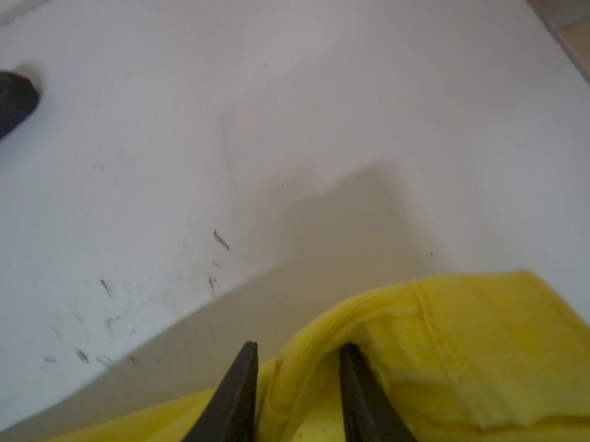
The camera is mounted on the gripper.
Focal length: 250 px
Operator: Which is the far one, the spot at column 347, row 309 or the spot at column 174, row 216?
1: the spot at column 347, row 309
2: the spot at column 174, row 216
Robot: 2
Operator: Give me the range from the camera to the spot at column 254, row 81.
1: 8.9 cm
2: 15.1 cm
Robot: 2
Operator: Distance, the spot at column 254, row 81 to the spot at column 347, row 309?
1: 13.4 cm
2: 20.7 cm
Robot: 1
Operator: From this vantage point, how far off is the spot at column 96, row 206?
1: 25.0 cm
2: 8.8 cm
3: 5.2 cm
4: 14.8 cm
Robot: 4
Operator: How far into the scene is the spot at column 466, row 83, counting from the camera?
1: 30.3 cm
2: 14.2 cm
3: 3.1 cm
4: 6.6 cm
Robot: 2
